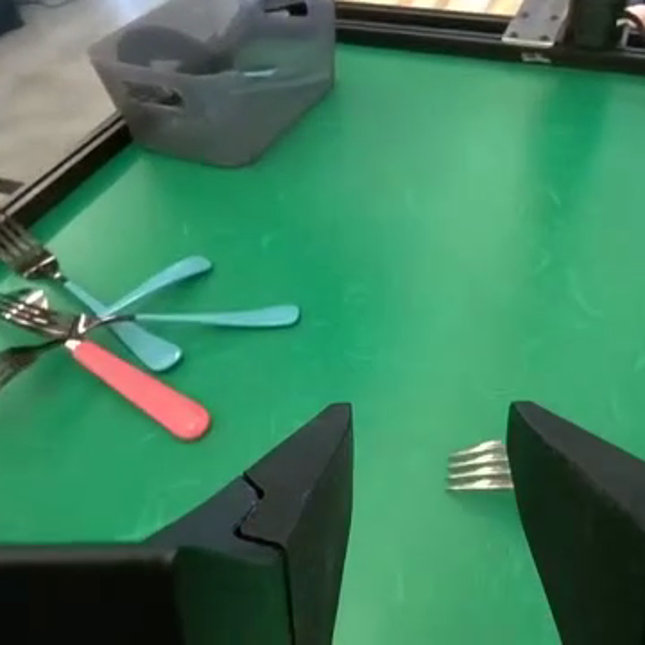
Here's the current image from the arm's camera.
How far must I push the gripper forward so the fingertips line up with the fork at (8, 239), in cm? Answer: 31.0
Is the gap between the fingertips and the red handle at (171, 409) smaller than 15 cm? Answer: no
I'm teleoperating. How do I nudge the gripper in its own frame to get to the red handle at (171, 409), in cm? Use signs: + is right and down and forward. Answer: (-12.1, 9.1, 17.9)
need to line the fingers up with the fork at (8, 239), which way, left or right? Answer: left
